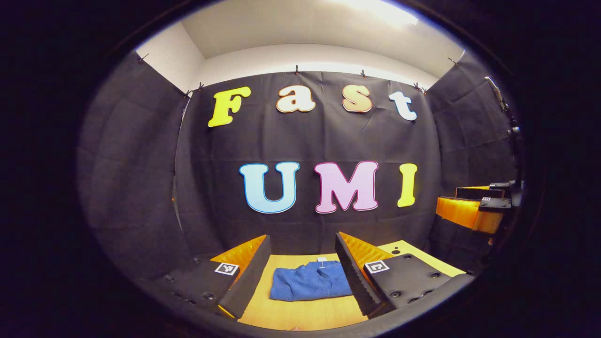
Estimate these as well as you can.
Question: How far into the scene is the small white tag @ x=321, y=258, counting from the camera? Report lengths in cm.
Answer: 72.0

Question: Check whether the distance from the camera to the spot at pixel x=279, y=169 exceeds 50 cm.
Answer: Yes.

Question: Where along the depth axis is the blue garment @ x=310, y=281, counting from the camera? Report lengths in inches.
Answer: 19.2

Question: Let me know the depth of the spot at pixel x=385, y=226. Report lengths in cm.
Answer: 76.2

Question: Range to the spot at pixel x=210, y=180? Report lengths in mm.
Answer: 842

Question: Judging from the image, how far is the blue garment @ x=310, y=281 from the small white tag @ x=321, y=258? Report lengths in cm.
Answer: 24.7

